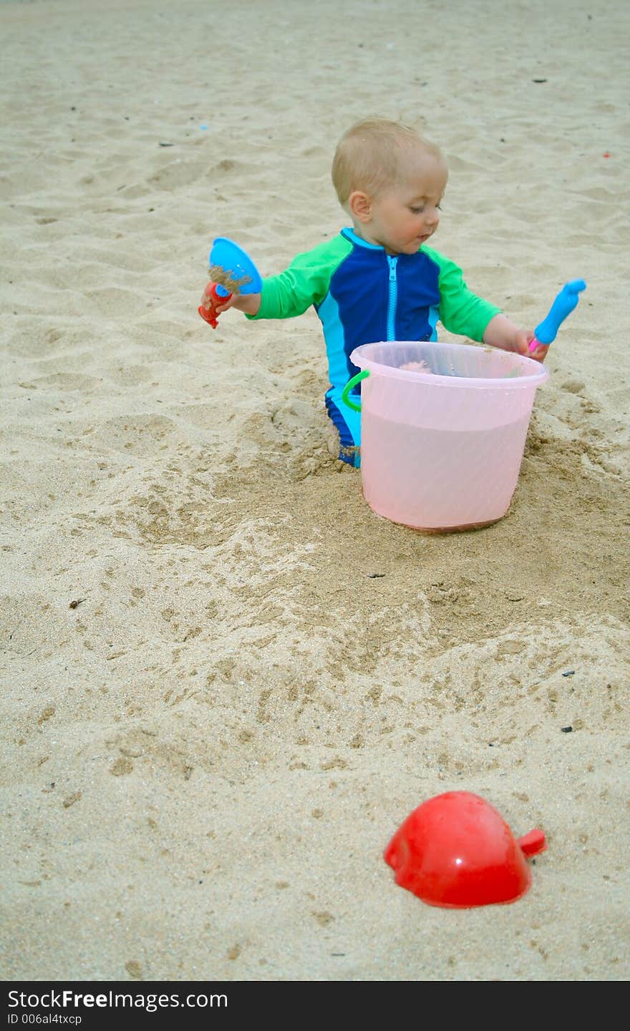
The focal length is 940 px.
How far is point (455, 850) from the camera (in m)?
1.293
